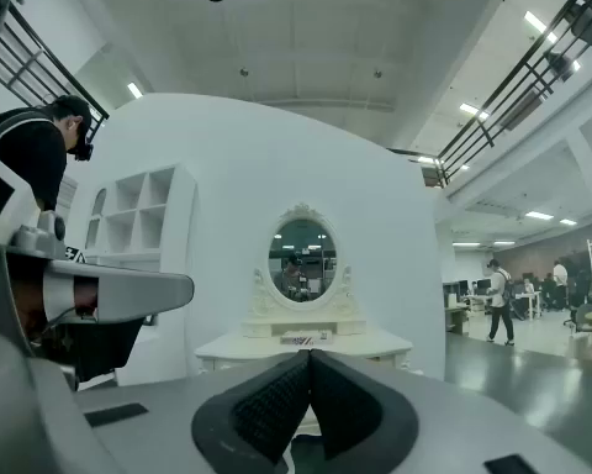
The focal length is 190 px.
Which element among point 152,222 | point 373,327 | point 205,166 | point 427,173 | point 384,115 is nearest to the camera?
point 373,327

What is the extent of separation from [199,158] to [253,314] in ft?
4.432

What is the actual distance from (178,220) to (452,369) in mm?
3544

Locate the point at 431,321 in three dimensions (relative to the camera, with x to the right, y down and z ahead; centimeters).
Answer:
(95.2, 57.9, 103.3)

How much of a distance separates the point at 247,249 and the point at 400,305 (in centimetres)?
110.2

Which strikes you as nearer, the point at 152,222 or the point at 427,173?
the point at 152,222

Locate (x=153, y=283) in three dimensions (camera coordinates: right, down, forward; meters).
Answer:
(-0.105, 0.031, 0.117)

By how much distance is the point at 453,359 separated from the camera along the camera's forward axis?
1.924 meters

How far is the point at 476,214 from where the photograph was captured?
2984mm

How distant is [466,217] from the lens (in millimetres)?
3191

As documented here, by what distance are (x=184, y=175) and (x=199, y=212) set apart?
0.974 feet

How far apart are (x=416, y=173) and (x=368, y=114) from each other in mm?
4500

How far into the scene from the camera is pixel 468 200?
261.9 centimetres

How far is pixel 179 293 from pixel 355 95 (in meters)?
5.839

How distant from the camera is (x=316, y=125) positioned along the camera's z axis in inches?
61.32

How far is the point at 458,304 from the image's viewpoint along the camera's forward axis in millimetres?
3401

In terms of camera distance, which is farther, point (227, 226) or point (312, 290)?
point (227, 226)

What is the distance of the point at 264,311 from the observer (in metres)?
1.091

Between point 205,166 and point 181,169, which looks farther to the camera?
point 205,166

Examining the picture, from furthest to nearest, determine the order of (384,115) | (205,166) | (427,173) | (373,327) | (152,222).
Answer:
(384,115)
(427,173)
(205,166)
(152,222)
(373,327)

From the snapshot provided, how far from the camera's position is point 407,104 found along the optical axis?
13.047ft

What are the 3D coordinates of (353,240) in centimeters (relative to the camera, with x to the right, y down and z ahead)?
(38.8, 1.7, 122.4)

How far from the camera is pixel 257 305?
1099 millimetres
